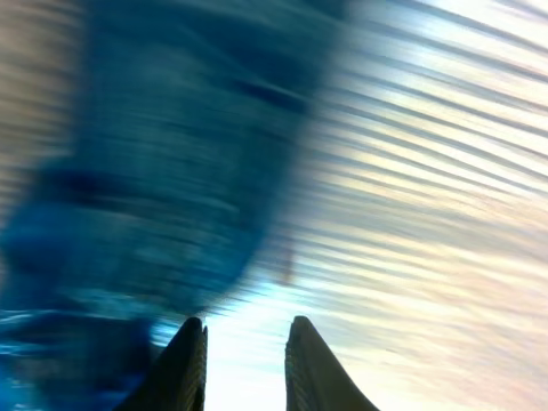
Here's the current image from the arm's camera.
(1) farther from camera: the spot at column 501, row 378 than the spot at column 167, row 210? Write 1 for yes and 0 for no.
Solution: 1
(2) distance from camera to the spot at column 142, row 162? A rough figure will do.
Solution: approximately 9 centimetres
(3) Tell me the distance between the camera and the spot at column 86, row 123. A rough figure will do.
Solution: approximately 8 centimetres
(4) How far from the camera would you say the spot at column 311, row 131 is? A rough figure will do.
Solution: approximately 9 centimetres
(5) How far is the spot at column 321, row 175 from me, looking through this camera? A rough figure will do.
Solution: approximately 10 centimetres
(6) What's the depth to the spot at column 419, row 277? A rough figure will do.
Solution: approximately 12 centimetres
